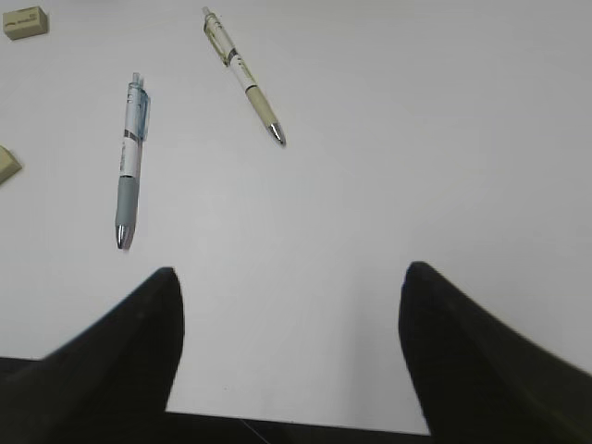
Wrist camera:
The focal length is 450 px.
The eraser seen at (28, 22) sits 15.2in from the camera.
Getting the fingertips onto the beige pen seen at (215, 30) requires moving 2.3in to the left, 1.9in up and 12.2in forward.
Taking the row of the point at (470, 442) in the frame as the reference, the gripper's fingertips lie above it.
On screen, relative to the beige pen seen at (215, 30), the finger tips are lower.
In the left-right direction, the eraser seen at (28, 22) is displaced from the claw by 8.6in to the left.
